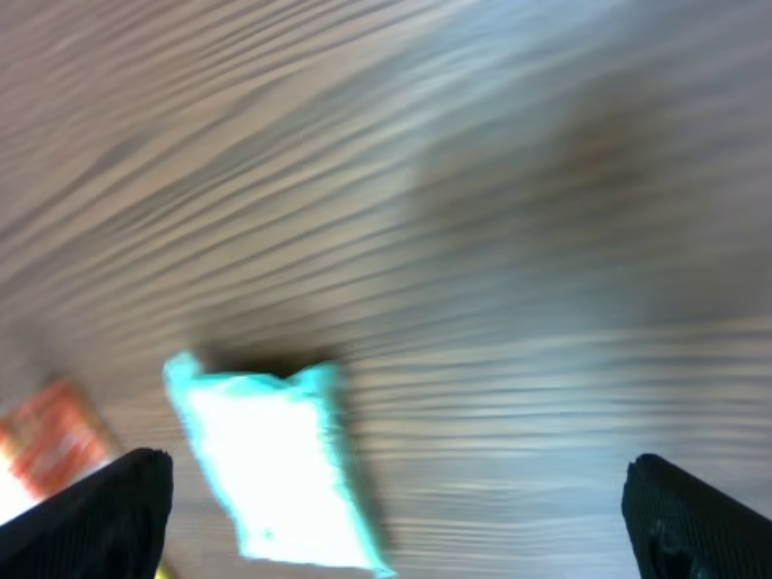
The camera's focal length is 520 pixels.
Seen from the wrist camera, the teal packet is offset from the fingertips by 5.7 cm to the left.
